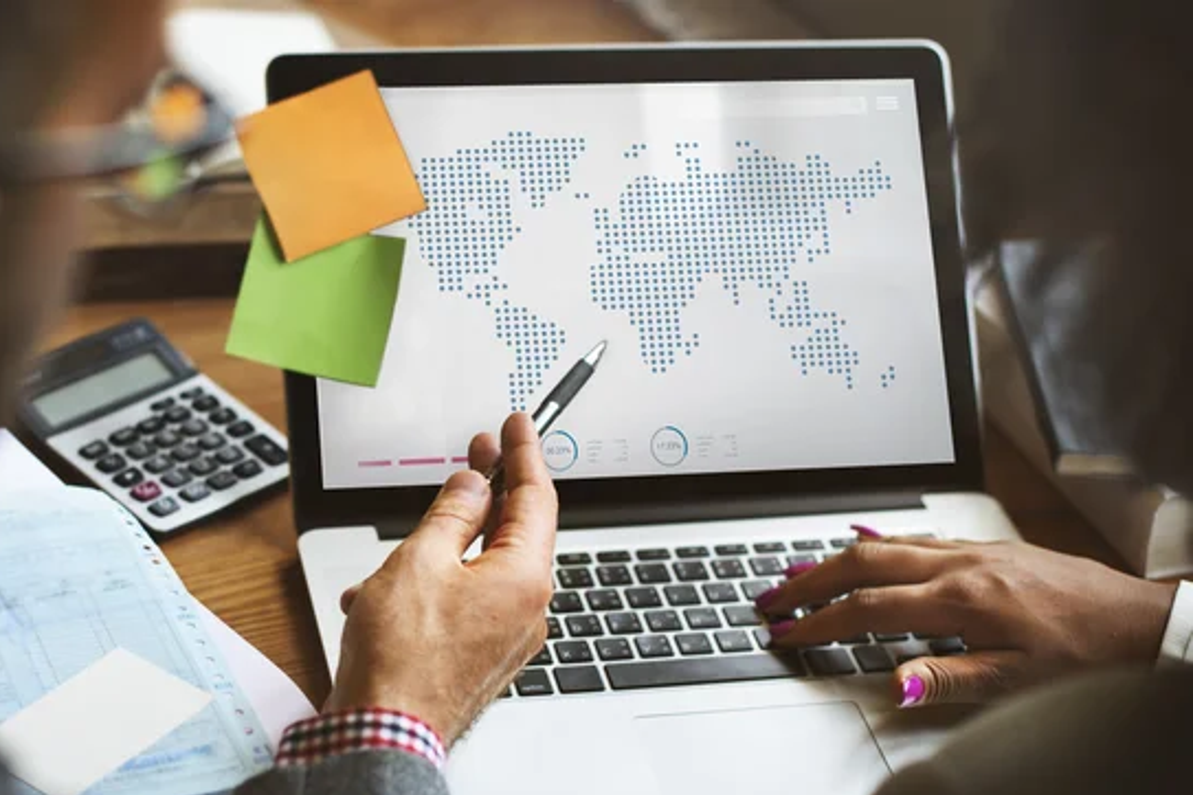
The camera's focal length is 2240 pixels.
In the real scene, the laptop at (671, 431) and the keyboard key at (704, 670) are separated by 14.4 centimetres, point to point.
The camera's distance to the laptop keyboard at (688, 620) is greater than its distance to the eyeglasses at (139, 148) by 28.7 centimetres.
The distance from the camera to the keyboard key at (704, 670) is 104.9 centimetres.
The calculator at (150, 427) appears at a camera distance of 117.6 centimetres.
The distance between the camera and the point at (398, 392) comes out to 112.1 centimetres.
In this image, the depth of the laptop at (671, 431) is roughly 113.8 centimetres.
